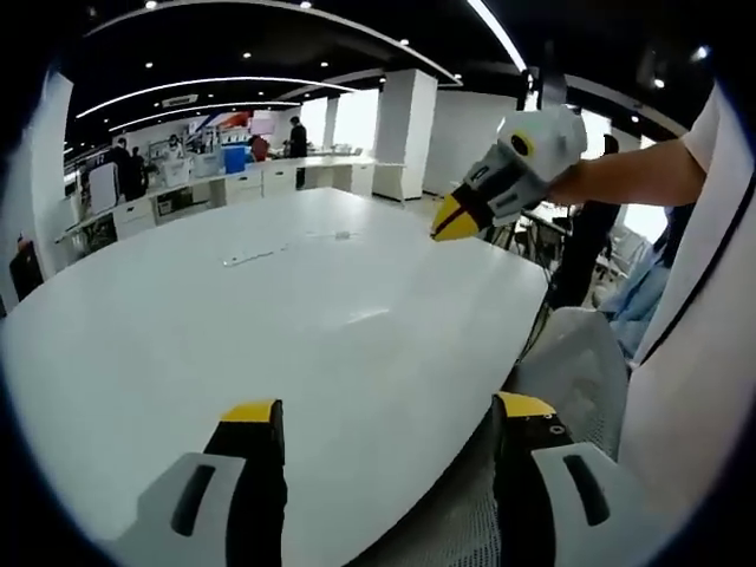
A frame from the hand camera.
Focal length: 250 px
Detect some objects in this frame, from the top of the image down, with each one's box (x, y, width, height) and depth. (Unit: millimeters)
blue box: [223, 145, 23, 30], 1958 mm
white cabinet: [350, 164, 26, 32], 3087 mm
white cabinet: [263, 165, 33, 32], 2302 mm
white cabinet: [226, 171, 36, 33], 2096 mm

